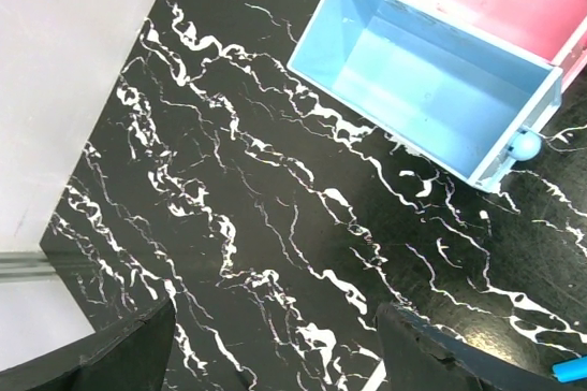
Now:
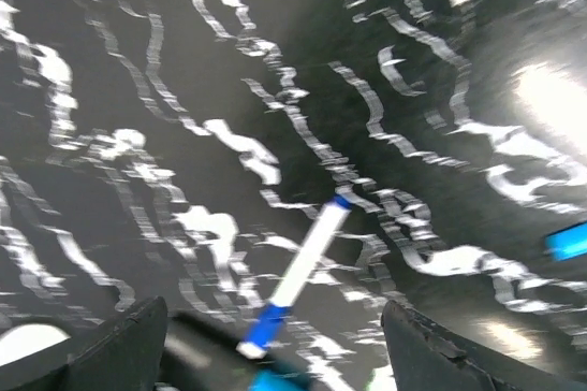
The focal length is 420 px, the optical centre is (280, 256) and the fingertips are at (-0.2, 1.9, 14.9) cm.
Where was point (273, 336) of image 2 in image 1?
out of view
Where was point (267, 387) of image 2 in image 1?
out of view
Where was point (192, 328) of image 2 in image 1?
out of view
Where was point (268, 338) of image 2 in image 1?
out of view
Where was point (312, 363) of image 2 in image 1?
out of view
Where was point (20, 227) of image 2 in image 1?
[183, 324]
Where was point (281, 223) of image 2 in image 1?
[371, 340]
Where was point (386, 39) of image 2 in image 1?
[440, 233]
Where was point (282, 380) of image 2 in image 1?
out of view
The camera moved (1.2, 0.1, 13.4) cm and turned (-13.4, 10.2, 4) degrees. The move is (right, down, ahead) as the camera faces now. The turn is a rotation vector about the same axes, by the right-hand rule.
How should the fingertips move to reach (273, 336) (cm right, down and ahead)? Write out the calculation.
Same point in image 1: out of view, so can't triangulate
Depth by eye ≈ 26.0 cm
Right of the camera = (x - centre x) · depth / focal length = (273 - 280) · 26.0 / 420 = -0.4 cm
Down from the camera = (y - centre y) · depth / focal length = (336 - 256) · 26.0 / 420 = 5.0 cm
Offset = (right, down, depth) - fingertips = (-0.4, 5.0, 26.0) - (-0.2, 1.9, 14.9) = (-0.2, 3.1, 11.1) cm
Between the fingers? no
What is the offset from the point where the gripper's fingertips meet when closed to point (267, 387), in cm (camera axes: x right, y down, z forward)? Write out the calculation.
Same point in image 1: out of view, so can't triangulate
Depth by eye ≈ 25.5 cm
Right of the camera = (x - centre x) · depth / focal length = (267 - 280) · 25.5 / 420 = -0.8 cm
Down from the camera = (y - centre y) · depth / focal length = (387 - 256) · 25.5 / 420 = 8.0 cm
Offset = (right, down, depth) - fingertips = (-0.8, 8.0, 25.5) - (-0.2, 1.9, 14.9) = (-0.6, 6.1, 10.6) cm
Between the fingers? no
